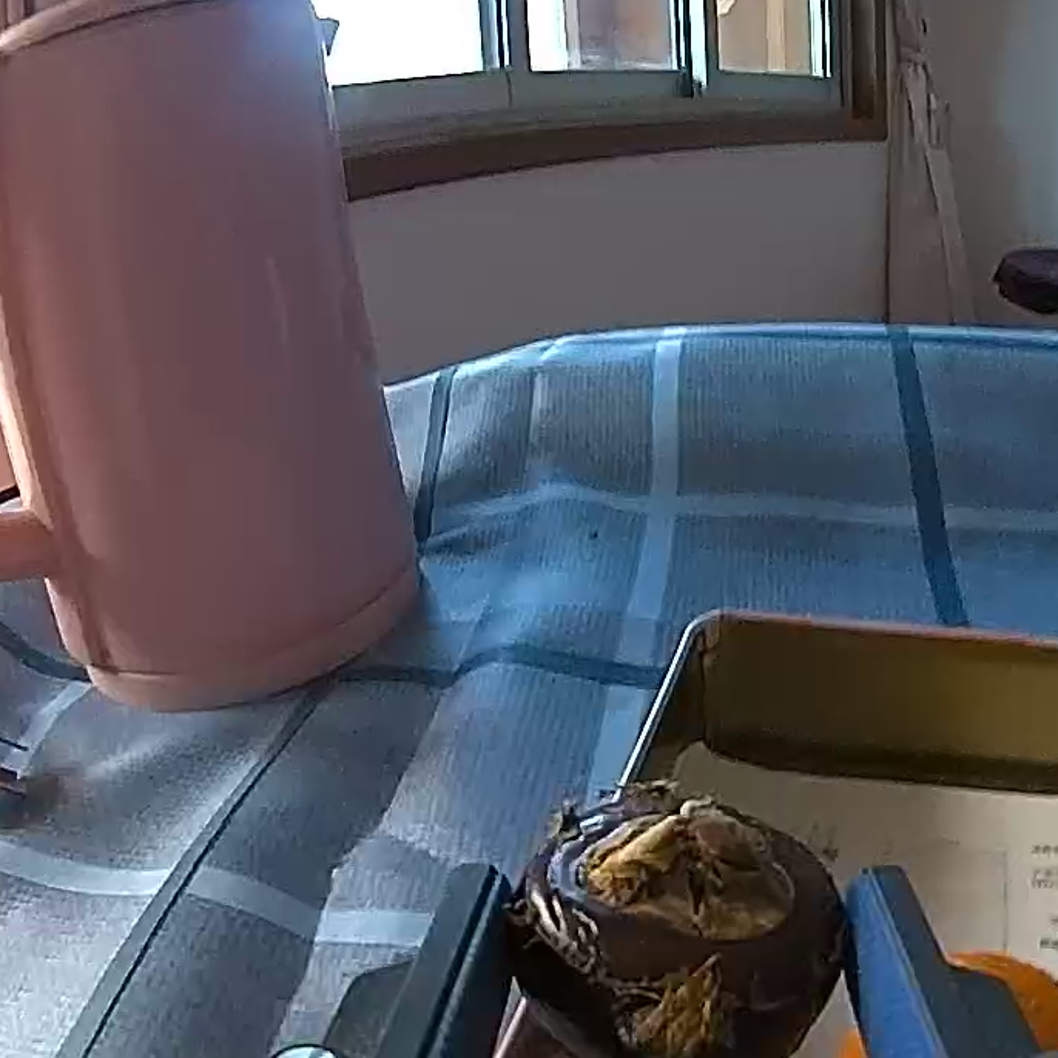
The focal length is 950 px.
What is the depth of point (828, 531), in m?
0.355
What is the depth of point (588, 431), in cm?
38.8
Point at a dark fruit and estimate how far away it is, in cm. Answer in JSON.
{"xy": [674, 935], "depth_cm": 10.6}
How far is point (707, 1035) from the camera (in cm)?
10.0
